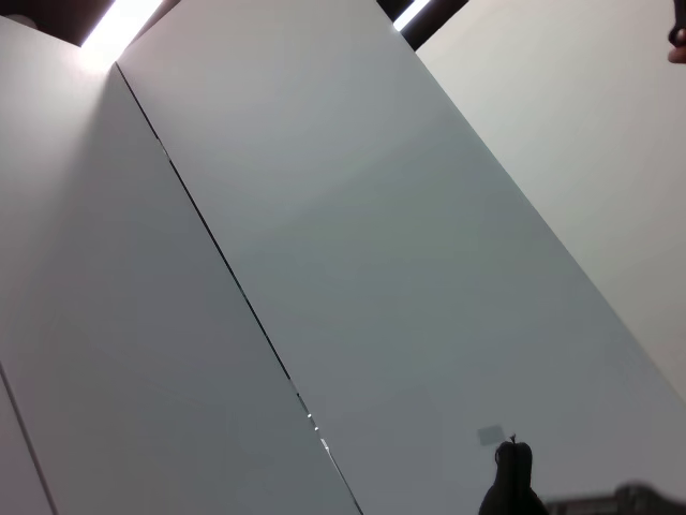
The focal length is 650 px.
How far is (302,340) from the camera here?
878 millimetres

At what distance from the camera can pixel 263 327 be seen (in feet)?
2.962

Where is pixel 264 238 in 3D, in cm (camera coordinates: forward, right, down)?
(93.5, -10.3, -3.1)

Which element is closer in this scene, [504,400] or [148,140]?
[504,400]

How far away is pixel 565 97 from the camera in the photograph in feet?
7.925

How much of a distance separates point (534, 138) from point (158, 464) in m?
2.114

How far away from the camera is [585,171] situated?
2.328 meters

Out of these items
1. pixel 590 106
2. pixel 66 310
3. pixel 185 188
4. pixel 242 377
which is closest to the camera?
pixel 66 310

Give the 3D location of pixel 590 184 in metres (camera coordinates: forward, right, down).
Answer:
(2.313, 0.893, -0.270)

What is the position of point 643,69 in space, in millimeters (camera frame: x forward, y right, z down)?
(2326, 1085, -676)

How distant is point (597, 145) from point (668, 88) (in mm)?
296

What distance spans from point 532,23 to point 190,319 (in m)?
2.190

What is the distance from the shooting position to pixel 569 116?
239.3 centimetres

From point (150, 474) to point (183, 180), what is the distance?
50.4 centimetres

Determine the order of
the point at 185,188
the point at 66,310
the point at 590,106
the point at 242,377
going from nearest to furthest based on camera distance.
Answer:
the point at 66,310 < the point at 242,377 < the point at 185,188 < the point at 590,106

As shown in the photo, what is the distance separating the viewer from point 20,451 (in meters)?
0.546

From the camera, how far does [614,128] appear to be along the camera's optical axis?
2.318 meters

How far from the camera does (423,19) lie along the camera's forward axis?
129.49 inches

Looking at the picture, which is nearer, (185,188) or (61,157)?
(61,157)

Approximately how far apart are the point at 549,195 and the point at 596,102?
1.210 feet

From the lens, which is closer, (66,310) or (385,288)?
(66,310)

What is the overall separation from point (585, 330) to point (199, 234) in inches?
21.18

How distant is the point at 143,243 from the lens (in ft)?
2.774
